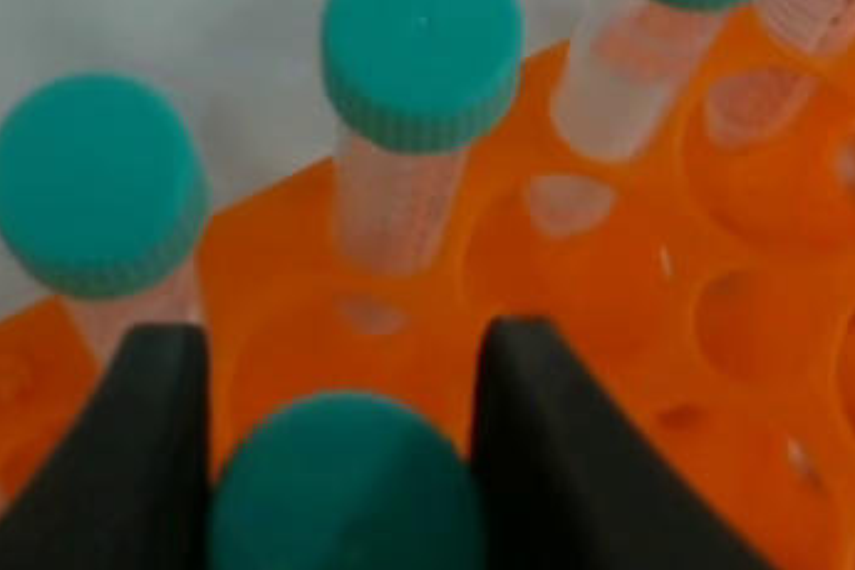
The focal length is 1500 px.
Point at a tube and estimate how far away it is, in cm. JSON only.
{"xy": [345, 531], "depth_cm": 10.4}
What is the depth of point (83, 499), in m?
0.09
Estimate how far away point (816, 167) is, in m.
0.24
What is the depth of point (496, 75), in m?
0.17
